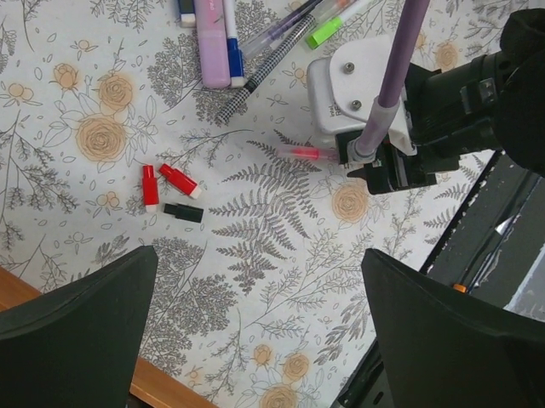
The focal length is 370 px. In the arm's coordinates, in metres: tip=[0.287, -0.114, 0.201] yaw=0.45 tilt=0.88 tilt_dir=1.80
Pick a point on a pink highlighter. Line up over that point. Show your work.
Pink highlighter: pixel (215, 31)
Spot straight below the gripper: (208, 224)
Offset right in the image ≈ 0.001 m
Offset up in the image ≈ 0.164 m
Image right, in the arm's axes = (cos(yaw), sin(yaw)) = (cos(0.45), sin(0.45)) = (0.900, 0.435)
Image up, in the arm's axes = (-sin(yaw), cos(yaw)) = (-0.435, 0.900)
Move = offset right × image right + offset up × image up = 0.001 × (0.900, 0.435) + 0.164 × (-0.435, 0.900) = (-0.070, 0.148) m
New position = tip + move = (0.287, -0.114) + (-0.070, 0.148) = (0.217, 0.034) m
Distance to move = √((-0.070)² + 0.148²) = 0.164 m
Already lined up (within 0.02 m)? 0.164 ≥ 0.02, so no
